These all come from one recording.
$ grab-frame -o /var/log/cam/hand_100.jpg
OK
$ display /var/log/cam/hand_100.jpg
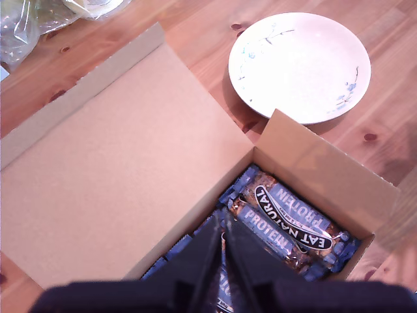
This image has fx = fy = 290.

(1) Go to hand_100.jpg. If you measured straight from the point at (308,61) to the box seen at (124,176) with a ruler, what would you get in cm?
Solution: Just about 32.8 centimetres.
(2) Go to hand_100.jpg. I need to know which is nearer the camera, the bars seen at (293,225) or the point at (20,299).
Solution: I'd say the bars seen at (293,225).
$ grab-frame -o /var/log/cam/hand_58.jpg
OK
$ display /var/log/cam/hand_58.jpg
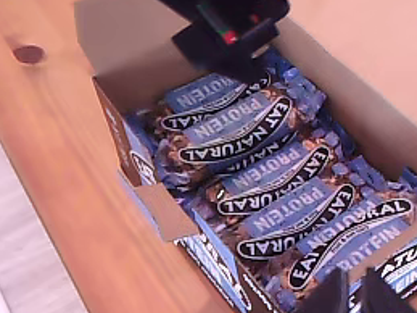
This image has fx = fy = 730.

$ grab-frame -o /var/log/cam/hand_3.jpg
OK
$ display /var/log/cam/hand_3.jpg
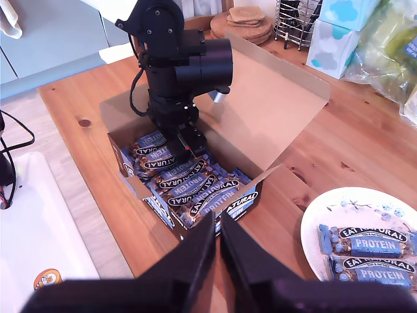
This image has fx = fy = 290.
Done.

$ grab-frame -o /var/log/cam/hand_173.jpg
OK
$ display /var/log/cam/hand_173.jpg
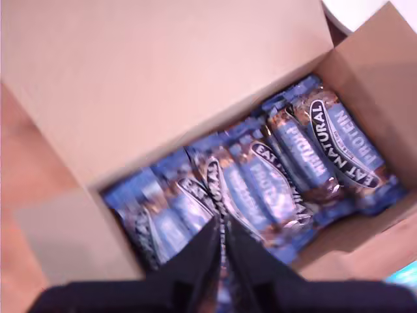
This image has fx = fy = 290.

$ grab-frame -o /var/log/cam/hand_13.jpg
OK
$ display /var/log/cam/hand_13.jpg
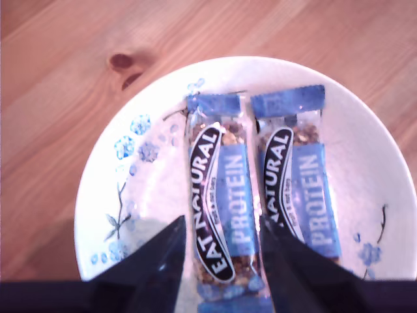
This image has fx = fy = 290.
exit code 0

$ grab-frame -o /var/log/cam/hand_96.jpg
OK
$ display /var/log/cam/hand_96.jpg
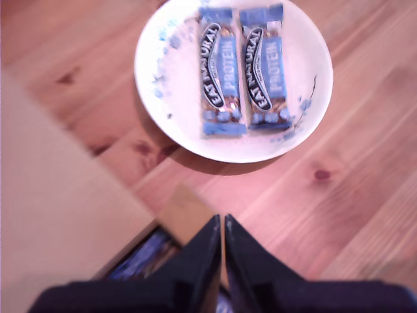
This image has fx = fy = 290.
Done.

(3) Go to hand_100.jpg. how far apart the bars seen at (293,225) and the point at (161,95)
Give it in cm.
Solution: About 18.4 centimetres, straight-line.
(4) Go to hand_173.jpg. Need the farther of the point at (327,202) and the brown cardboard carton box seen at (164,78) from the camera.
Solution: The point at (327,202) is more distant.
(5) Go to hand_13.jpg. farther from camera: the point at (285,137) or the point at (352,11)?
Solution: The point at (352,11) is deeper.
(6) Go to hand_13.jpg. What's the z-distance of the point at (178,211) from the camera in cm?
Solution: It's 18.9 centimetres away.
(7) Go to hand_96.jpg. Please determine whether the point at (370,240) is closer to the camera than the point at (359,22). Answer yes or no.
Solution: yes
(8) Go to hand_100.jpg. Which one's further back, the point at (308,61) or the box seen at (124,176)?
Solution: My answer is the point at (308,61).
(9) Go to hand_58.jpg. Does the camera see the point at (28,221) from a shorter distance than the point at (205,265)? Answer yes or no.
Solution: no
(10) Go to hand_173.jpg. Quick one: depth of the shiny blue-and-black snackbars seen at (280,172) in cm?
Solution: Estimated at 29.3 centimetres.
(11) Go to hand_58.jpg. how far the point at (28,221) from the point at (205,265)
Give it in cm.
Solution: approx 15.2 centimetres
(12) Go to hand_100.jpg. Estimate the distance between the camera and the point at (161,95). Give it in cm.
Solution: The depth is 28.6 centimetres.
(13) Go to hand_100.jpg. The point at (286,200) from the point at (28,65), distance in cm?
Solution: Close to 48.4 centimetres.
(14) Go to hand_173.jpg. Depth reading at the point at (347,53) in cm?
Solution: It's about 24.2 centimetres away.
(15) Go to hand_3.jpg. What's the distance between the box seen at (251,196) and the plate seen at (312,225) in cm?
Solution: Straight line: 10.4 centimetres.
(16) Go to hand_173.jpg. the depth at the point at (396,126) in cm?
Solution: The point at (396,126) sits about 23.9 centimetres away.
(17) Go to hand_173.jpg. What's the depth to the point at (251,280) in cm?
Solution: Somewhere near 7.9 centimetres.
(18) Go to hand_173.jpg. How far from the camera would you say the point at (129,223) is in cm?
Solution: About 24.2 centimetres from the camera.
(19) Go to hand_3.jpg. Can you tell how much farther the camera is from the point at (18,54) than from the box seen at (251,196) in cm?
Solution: It's 132.6 centimetres farther away.
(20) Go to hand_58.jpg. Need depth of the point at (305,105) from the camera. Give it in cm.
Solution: I'd estimate 53.5 centimetres.
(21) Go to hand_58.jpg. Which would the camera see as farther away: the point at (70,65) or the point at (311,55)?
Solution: The point at (70,65).
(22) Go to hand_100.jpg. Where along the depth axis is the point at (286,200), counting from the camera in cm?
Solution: Estimated at 30.8 centimetres.
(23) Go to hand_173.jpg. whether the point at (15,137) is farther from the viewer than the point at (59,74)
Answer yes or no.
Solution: yes
